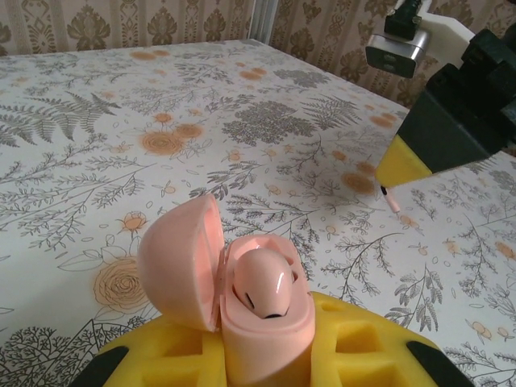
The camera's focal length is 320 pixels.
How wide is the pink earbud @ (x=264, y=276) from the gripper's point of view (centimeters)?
1.2 centimeters
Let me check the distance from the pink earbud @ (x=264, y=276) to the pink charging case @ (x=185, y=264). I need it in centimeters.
1.6 centimeters
